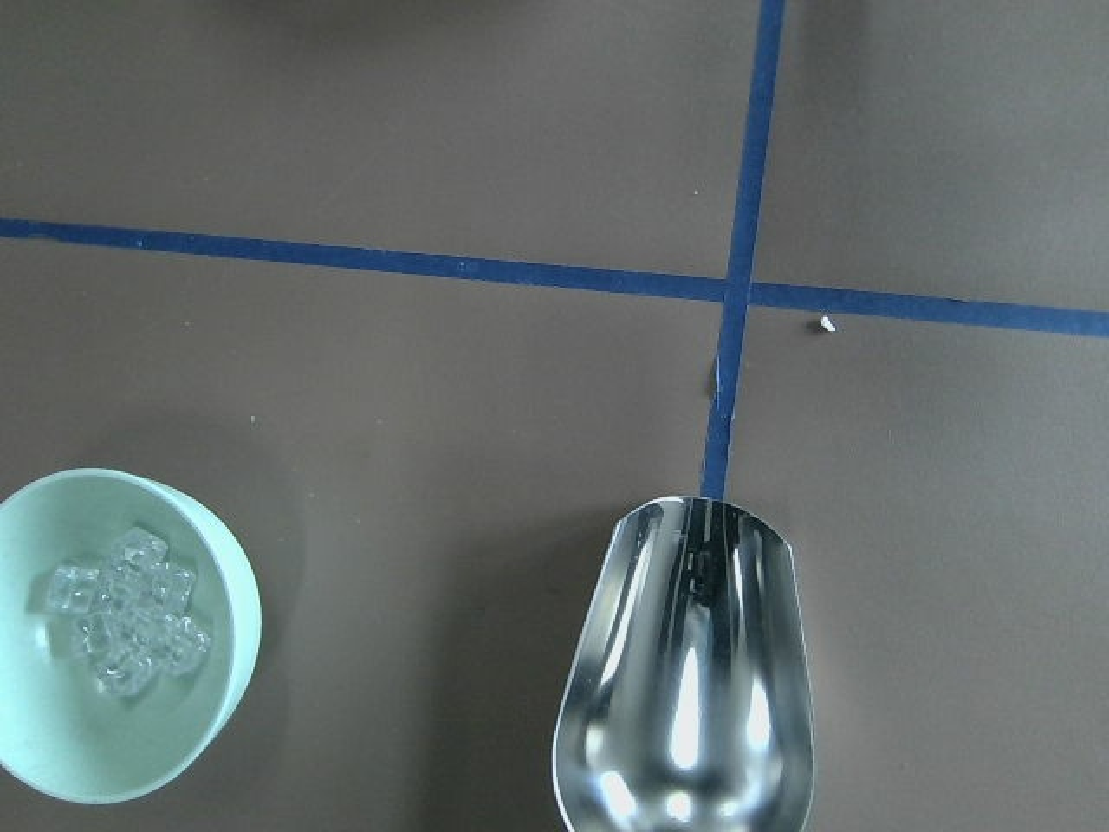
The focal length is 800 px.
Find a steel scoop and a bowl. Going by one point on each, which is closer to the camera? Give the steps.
Steel scoop: at (683, 732), depth ≈ 30.4 cm
Bowl: at (78, 744), depth ≈ 35.1 cm
Comparison: 30.4 < 35.1
Answer: steel scoop
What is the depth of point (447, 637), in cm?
35.5
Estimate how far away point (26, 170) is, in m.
0.402
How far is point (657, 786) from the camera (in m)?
0.304
